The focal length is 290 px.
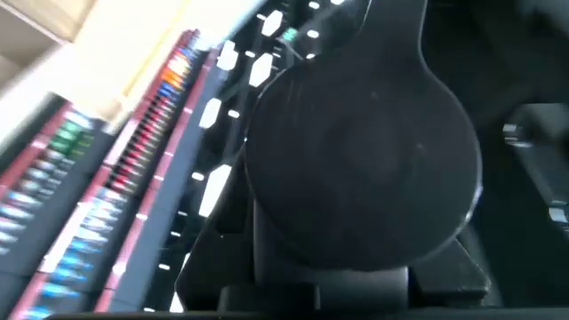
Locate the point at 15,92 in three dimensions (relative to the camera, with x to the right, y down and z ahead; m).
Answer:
(-0.484, -0.117, 0.519)

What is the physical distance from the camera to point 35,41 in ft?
2.172

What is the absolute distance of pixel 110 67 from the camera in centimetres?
85.0

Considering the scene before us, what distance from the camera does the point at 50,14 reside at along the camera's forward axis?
0.627 meters

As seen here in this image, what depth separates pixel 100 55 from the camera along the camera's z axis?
84.7cm

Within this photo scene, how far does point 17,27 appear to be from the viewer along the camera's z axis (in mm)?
637

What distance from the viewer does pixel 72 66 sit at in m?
0.731

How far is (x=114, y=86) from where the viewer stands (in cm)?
78.1

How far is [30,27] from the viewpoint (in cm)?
63.9

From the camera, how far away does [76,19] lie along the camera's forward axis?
63.3cm

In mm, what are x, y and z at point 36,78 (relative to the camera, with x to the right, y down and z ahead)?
(-492, -158, 572)
